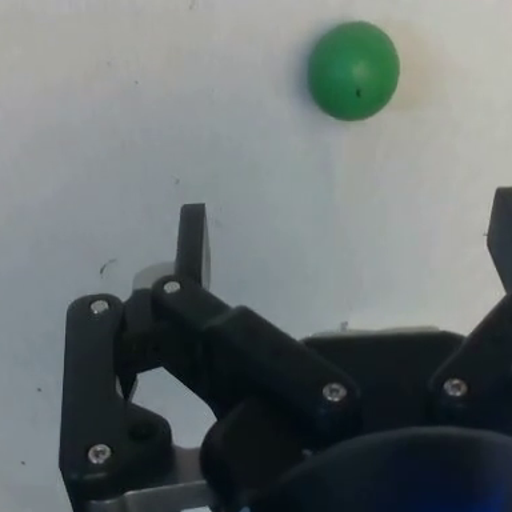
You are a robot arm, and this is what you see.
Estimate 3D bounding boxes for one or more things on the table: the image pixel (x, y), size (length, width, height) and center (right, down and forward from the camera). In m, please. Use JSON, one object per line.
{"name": "green ball", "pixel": [354, 70], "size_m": [0.040, 0.037, 0.042], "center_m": [0.045, -0.090, 0.389]}

